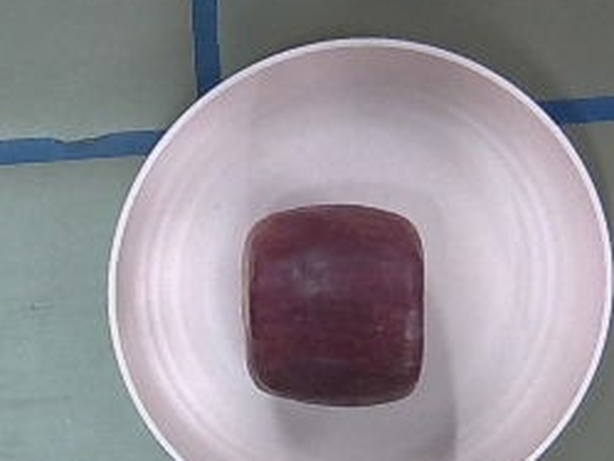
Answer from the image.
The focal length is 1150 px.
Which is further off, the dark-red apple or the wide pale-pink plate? the wide pale-pink plate
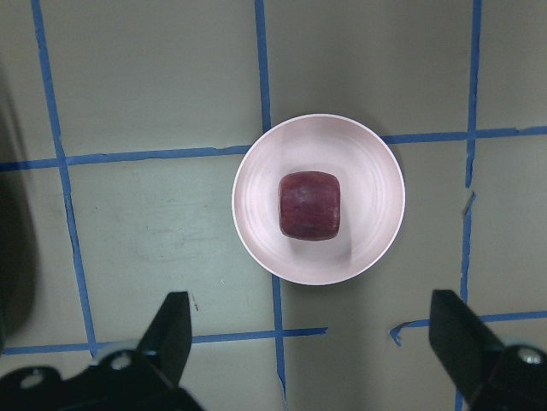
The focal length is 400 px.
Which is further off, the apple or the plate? the plate
